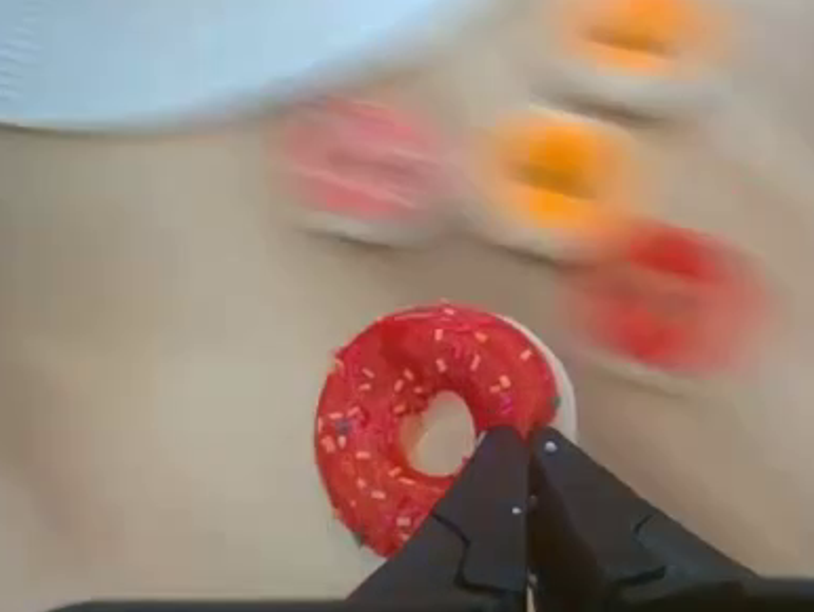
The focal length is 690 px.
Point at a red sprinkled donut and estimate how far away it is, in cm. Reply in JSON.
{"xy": [414, 406], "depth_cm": 12.3}
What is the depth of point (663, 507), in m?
0.188
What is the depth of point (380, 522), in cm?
11.3
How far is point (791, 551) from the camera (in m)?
0.182
